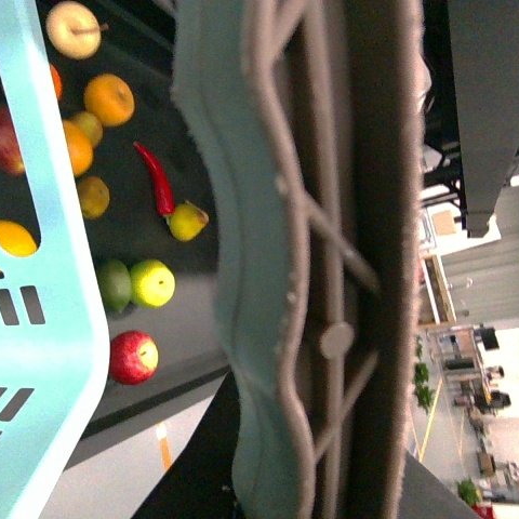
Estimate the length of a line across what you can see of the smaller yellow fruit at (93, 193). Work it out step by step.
Real span ≈ 6.2 cm
Endpoints: (89, 176), (99, 216)
Span in pixels = sqrt((99 - 89)^2 + (216 - 176)^2) = 41 px
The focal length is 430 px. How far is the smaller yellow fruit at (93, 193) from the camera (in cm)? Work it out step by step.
Distance from the camera = focal length * real span / span in pixels = 430 * 6.2 / 41 = 65.0 cm
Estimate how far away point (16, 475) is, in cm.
19.3
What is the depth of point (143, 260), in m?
0.77
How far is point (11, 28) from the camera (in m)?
0.19
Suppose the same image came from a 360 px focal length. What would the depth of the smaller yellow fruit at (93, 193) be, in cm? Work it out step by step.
Distance from the camera = focal length * real span / span in pixels = 360 * 6.2 / 41 = 54.4 cm
